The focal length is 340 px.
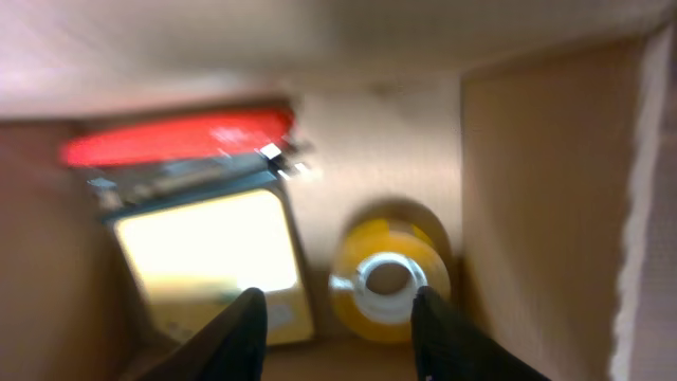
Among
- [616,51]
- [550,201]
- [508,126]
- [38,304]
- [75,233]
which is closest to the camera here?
[616,51]

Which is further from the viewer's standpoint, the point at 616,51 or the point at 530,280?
the point at 530,280

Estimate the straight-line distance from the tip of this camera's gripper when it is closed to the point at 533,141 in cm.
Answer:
7.5

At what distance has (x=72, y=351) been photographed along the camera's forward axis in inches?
5.97

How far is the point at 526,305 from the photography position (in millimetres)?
109

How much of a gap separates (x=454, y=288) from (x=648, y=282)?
0.10m

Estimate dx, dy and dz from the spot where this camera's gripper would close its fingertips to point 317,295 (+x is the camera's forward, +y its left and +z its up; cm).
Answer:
(8.4, 0.9, -2.1)

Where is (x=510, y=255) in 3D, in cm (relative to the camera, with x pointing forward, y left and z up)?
(11.8, -6.1, -2.3)

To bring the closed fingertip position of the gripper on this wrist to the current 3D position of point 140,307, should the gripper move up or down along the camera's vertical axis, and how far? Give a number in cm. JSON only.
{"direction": "down", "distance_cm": 3.0}

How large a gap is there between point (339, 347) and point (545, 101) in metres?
0.15

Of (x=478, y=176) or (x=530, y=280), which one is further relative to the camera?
(x=478, y=176)

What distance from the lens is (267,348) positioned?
0.18m

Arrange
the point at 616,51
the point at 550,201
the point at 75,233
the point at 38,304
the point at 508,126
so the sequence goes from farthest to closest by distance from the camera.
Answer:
1. the point at 75,233
2. the point at 38,304
3. the point at 508,126
4. the point at 550,201
5. the point at 616,51

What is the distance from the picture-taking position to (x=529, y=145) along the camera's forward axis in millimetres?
101

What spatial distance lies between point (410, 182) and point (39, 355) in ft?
0.56

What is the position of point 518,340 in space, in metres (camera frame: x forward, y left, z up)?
(0.116, -0.063, -0.052)

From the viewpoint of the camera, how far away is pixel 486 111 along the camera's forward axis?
0.424 ft

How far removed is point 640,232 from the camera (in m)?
0.07

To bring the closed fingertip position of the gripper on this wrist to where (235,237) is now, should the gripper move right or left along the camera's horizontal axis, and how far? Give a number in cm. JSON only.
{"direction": "left", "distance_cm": 4.7}

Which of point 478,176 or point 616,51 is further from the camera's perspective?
point 478,176

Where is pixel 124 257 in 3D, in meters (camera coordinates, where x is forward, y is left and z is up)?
(0.180, 0.111, -0.036)

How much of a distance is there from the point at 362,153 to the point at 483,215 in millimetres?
59

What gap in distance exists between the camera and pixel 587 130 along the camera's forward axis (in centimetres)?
7.5

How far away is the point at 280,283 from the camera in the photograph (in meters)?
0.17

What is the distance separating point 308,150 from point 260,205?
3.4 cm

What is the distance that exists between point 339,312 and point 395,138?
0.09 meters

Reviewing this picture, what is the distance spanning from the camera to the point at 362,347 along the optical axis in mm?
177
